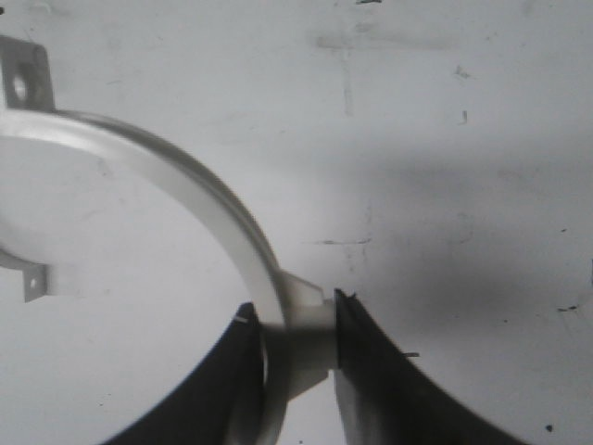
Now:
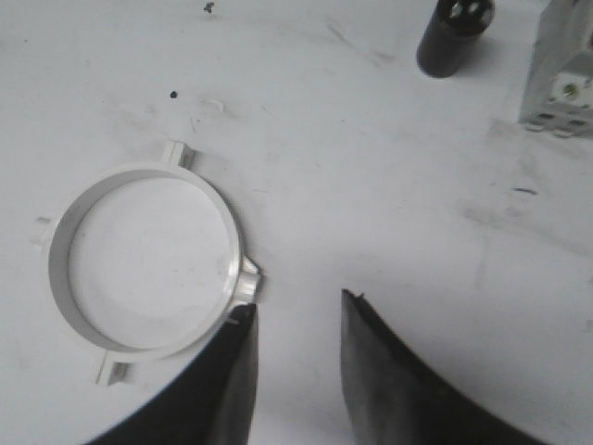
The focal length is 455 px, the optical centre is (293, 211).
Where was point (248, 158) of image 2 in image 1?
[92, 53]
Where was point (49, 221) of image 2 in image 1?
out of view
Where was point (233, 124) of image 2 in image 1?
[67, 22]
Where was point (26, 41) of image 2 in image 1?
out of view
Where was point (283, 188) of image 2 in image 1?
[136, 73]
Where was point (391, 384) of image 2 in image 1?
on the gripper
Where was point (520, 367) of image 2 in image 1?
[400, 177]
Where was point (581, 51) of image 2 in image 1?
out of view
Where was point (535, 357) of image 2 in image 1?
[412, 164]
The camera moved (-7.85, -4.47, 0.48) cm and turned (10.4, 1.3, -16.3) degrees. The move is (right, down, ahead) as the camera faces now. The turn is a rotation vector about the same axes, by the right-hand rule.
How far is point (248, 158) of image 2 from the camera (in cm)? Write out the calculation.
Match in image 1: (92, 53)
Lens distortion: small
With the camera's turn undone = (92, 53) rotated by (-10.4, -1.3, 16.3) degrees = (130, 91)
Shift in x = 130 − 248 = -118 px
Pixels from centre = 130 − 293 = -163 px
Depth = (focal length × move right − pixels from centre × move ahead) ÷ shift = (455 × (-7.85) − (-163) × 0.48) ÷ (-118) = (-3571.75 − (-78.24)) ÷ (-118) = -3493.51 ÷ (-118) = 29.6 cm
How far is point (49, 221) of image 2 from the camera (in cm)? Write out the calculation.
Match in image 1: out of view, so can't triangulate
Depth by eye ≈ 28.8 cm
